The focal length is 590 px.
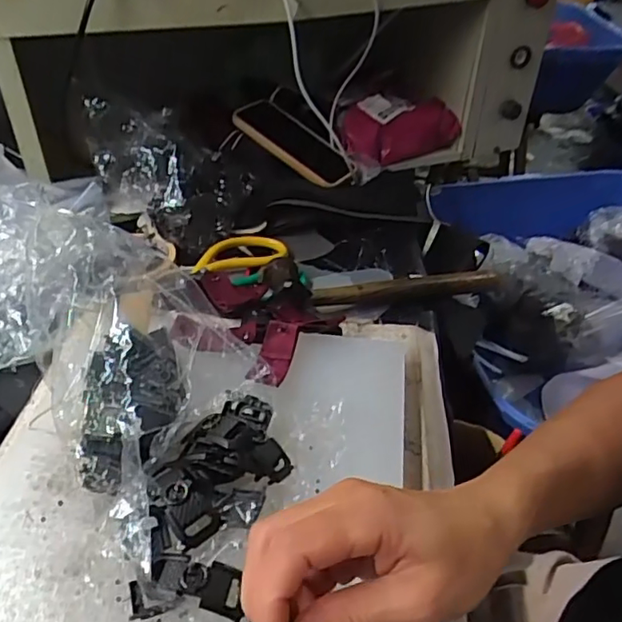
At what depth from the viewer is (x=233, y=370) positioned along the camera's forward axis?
413 mm

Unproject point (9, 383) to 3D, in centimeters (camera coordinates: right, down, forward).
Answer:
(-25.6, 6.1, 49.9)

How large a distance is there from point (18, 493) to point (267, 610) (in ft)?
0.714

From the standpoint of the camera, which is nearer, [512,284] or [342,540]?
[342,540]

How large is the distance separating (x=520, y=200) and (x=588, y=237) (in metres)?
0.126

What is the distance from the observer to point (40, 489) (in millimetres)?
365

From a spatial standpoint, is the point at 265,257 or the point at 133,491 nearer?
the point at 133,491

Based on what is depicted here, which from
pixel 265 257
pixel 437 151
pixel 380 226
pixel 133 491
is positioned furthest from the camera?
pixel 437 151

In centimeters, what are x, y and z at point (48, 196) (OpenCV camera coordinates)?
(-27.2, -11.9, 60.8)

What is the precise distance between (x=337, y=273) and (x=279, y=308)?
0.140 m

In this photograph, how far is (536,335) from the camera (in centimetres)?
84.8

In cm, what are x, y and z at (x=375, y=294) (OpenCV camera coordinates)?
(6.2, -1.6, 56.7)

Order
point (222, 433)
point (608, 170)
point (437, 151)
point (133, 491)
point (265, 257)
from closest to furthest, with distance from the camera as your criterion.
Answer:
point (133, 491) < point (222, 433) < point (265, 257) < point (437, 151) < point (608, 170)

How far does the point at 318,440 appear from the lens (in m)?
0.391

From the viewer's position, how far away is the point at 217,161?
0.730 metres

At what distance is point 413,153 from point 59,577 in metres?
0.675

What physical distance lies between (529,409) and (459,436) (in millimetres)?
320

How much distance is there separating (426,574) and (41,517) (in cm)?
23.6

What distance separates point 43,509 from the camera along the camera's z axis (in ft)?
1.161

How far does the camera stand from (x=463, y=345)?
631mm

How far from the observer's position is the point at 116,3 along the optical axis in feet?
1.825

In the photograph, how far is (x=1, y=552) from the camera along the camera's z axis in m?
0.332

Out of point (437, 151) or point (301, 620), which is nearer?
point (301, 620)
